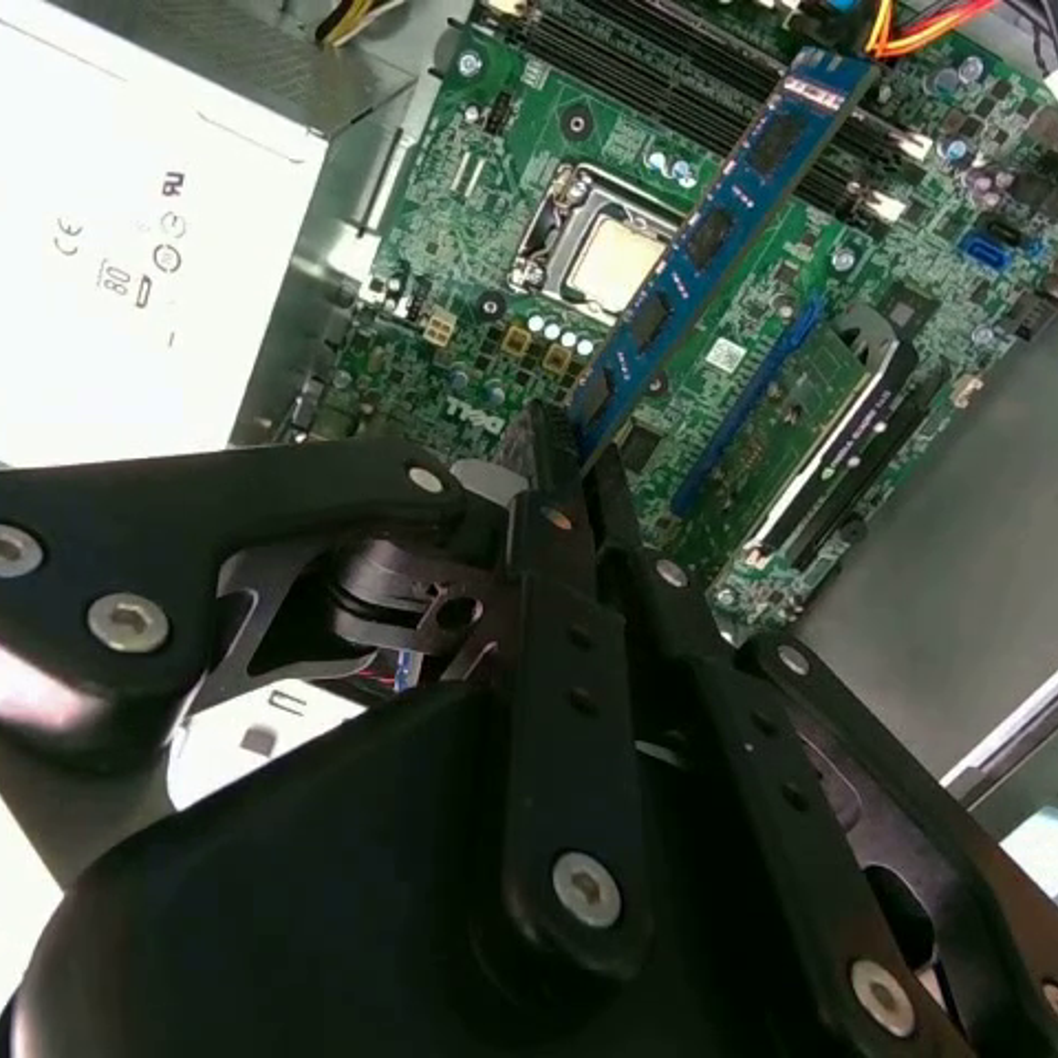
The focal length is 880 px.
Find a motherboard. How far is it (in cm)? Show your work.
Pixel: (904, 263)
Endpoints: (424, 136), (974, 395)
Apparent size = √((974 − 424)² + (395 − 136)²) = 608 px
Physical size ≈ 23.9 cm
Distance from the camera = focal length × physical size ÷ apparent size = 880 × 23.9 ÷ 608 = 34.6 cm
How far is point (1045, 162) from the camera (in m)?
0.305
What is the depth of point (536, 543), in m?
0.123
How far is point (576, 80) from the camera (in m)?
0.303
